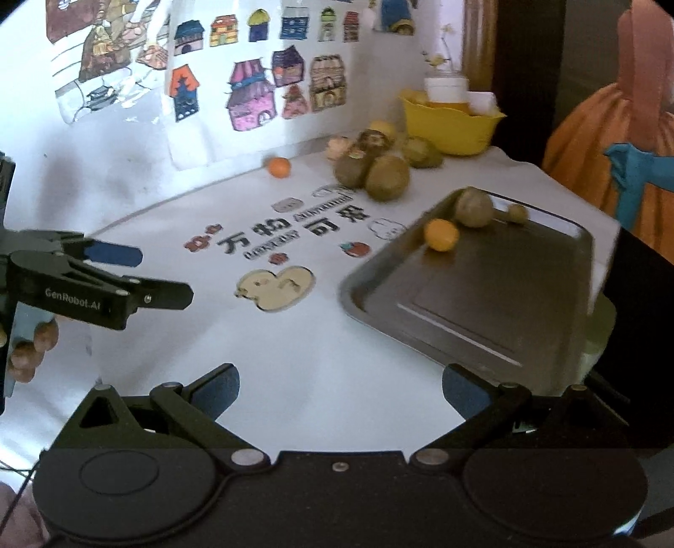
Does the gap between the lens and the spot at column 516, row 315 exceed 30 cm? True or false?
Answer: false
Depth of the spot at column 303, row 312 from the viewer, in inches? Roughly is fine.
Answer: Depth: 10 in.
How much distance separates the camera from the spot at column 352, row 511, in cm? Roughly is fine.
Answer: Roughly 4 cm from the viewpoint.
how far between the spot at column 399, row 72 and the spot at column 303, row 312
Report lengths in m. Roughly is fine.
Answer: Approximately 0.55 m.
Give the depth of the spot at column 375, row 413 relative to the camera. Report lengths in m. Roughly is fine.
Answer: I'd say 0.19 m.
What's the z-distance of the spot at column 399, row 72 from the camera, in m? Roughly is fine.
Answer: I'd say 0.52 m.
